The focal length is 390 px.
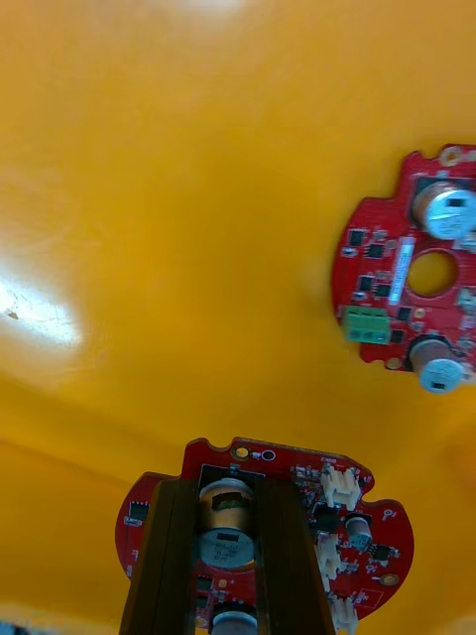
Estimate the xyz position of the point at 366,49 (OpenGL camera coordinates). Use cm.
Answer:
(4.2, 7.9, -11.7)

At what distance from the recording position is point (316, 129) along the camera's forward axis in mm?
128

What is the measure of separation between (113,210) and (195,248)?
0.033 meters

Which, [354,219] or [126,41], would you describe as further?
[354,219]

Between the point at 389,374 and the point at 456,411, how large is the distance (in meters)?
0.046

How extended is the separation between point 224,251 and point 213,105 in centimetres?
5.0

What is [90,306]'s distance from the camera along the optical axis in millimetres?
160

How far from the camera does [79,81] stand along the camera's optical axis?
12.1 centimetres

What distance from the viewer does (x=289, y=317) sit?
0.538ft

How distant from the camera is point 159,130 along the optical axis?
128mm

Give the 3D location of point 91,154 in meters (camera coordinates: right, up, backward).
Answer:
(-0.047, 0.052, -0.132)

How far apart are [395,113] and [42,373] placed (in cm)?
17.6

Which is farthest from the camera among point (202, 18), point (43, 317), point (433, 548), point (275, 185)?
point (433, 548)

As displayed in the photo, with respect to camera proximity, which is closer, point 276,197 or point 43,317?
point 276,197

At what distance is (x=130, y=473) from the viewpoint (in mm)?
211

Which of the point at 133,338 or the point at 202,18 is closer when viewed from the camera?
the point at 202,18

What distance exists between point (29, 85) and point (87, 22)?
0.027 meters

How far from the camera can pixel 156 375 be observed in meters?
0.178

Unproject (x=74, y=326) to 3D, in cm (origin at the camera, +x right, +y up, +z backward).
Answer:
(-6.5, -0.8, -16.5)

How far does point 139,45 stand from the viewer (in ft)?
0.383

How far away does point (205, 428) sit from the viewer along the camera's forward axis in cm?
19.5

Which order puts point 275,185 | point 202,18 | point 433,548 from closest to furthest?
point 202,18 → point 275,185 → point 433,548
